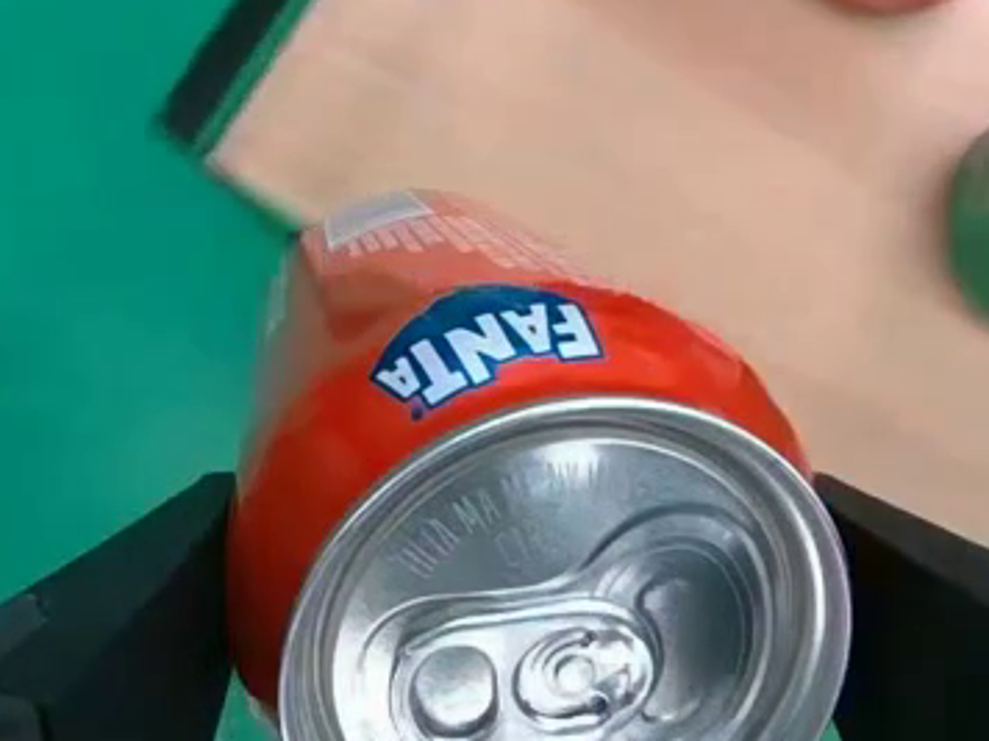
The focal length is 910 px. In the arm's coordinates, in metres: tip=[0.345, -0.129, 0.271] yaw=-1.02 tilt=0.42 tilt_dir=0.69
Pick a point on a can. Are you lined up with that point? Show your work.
Can: pixel (523, 567)
Where the gripper would land: (538, 521)
Gap right in the picture ≈ -0.003 m
Gap up in the picture ≈ -0.001 m
Picture right, in the arm's axes = (cos(yaw), sin(yaw)) = (cos(-1.02), sin(-1.02)) = (0.523, -0.852)
Picture up, in the arm's axes = (-sin(yaw), cos(yaw)) = (0.852, 0.523)
Move = gap right × picture right + gap up × picture up = -0.003 × (0.523, -0.852) + (-0.001) × (0.852, 0.523) = (-0.002, 0.002) m
Goal = tip + move = (0.345, -0.129) + (-0.002, 0.002) = (0.343, -0.127) m
Distance to move = √((-0.002)² + 0.002²) = 0.003 m
Lined up (within 0.02 m)? 0.003 < 0.02, so yes
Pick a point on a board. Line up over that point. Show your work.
Board: pixel (682, 126)
Where the gripper would land: (538, 521)
Gap right in the picture ≈ 0.041 m
Gap up in the picture ≈ 0.090 m
Picture right, in the arm's axes = (cos(yaw), sin(yaw)) = (cos(-1.02), sin(-1.02)) = (0.523, -0.852)
Picture up, in the arm's axes = (-sin(yaw), cos(yaw)) = (0.852, 0.523)
Move = gap right × picture right + gap up × picture up = 0.041 × (0.523, -0.852) + 0.090 × (0.852, 0.523) = (0.098, 0.012) m
Goal = tip + move = (0.345, -0.129) + (0.098, 0.012) = (0.443, -0.117) m
Distance to move = √(0.098² + 0.012²) = 0.099 m
Lined up already (within 0.02 m)? 0.099 ≥ 0.02, so no
